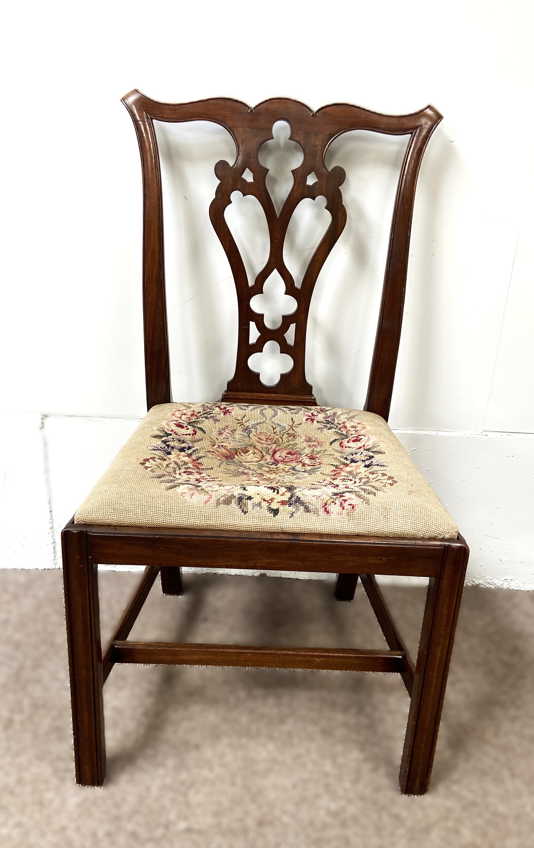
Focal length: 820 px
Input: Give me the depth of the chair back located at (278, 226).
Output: 1.36 m.
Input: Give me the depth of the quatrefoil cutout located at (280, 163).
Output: 1.40 m.
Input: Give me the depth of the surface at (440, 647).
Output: 1.14 m.
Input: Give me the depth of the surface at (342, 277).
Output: 1.49 m.
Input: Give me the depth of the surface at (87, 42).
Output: 1.36 m.
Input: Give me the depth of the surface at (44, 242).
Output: 1.48 m.
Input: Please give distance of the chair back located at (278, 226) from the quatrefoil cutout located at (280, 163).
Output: Straight line: 0.12 m.
